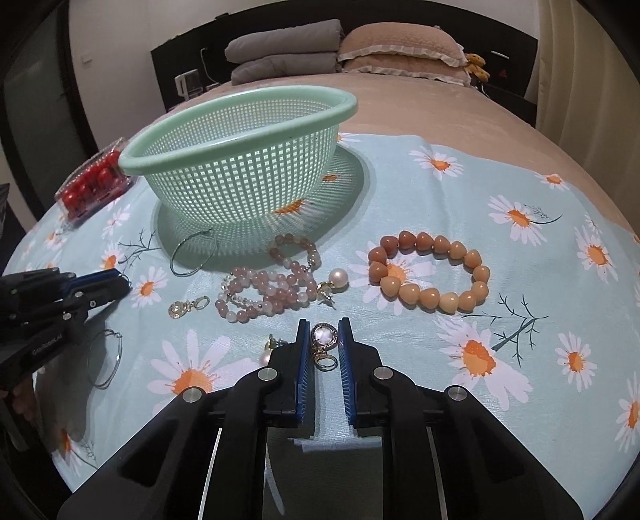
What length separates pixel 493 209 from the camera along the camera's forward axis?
16.5 cm

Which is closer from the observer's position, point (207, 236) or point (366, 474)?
point (366, 474)

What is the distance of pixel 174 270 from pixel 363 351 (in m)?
0.146

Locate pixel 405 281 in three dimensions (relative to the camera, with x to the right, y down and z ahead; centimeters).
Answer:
(5.2, 0.9, 14.3)

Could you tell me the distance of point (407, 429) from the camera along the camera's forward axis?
5.2 cm

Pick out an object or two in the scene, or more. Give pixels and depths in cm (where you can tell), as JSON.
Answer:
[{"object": "pearl earring", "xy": [267, 353]}, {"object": "pearl pendant", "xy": [323, 335], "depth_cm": 12.2}]

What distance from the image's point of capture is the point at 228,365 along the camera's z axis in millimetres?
112

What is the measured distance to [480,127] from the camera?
0.323 m

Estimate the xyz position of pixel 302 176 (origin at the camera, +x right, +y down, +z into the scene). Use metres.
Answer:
(-0.012, -0.062, 0.162)

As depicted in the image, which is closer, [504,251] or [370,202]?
[504,251]

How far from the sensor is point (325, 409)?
0.097m

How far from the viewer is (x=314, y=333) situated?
12.3 cm

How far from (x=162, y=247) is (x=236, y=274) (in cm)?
8.4

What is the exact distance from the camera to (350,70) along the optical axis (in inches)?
38.63

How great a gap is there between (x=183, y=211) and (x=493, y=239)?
0.230 m

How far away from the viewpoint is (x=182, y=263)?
0.165 metres

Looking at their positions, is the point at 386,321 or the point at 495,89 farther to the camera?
the point at 495,89

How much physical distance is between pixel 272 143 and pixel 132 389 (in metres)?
0.160
